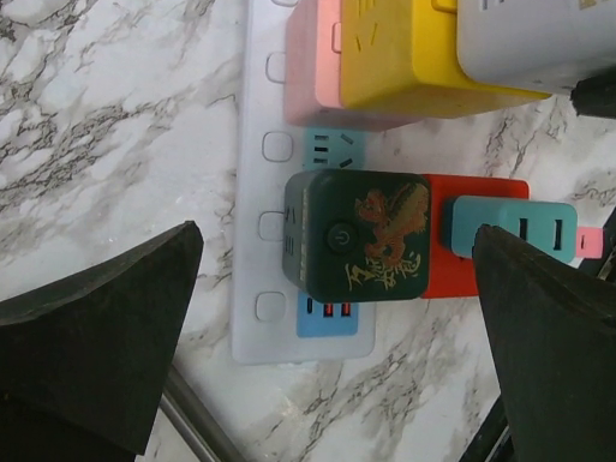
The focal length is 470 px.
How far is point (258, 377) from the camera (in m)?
0.277
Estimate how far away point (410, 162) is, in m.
0.299
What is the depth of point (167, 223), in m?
0.270
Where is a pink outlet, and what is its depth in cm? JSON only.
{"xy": [314, 27], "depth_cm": 19.9}
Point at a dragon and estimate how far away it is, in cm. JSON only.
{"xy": [399, 216], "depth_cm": 20.4}
